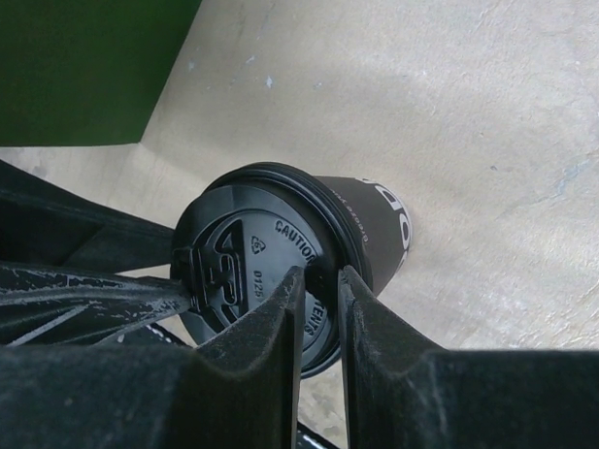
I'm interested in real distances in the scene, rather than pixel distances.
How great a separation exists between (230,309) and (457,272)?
0.445 ft

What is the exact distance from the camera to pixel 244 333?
88mm

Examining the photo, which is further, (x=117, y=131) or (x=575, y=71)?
(x=117, y=131)

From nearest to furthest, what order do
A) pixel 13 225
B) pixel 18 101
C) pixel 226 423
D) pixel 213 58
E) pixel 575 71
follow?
pixel 226 423
pixel 13 225
pixel 575 71
pixel 18 101
pixel 213 58

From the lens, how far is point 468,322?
9.42 inches

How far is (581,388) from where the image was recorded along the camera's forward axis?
0.031m

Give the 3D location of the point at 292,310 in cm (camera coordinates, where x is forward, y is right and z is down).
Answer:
(10.3, -0.2, 2.1)

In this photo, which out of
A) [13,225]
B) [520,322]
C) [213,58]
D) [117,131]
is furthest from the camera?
[117,131]

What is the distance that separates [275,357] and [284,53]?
0.784 ft

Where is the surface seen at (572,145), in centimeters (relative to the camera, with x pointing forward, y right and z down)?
(19.8, 13.4, -3.9)

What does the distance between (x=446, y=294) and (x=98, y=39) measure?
0.261 m

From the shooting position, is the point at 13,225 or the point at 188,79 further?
the point at 188,79

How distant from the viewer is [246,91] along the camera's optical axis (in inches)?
11.61

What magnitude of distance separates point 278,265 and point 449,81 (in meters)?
0.144

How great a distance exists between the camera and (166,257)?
18.7cm

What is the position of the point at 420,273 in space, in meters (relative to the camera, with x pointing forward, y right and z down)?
(0.250, 0.073, 0.030)

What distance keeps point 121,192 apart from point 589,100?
35.5cm

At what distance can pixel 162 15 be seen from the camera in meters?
0.286

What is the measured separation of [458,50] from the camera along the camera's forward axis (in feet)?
0.716

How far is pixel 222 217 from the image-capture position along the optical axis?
0.542ft

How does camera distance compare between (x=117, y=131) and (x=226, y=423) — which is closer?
(x=226, y=423)

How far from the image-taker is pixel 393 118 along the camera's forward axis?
0.797 feet

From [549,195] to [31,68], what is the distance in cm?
29.0
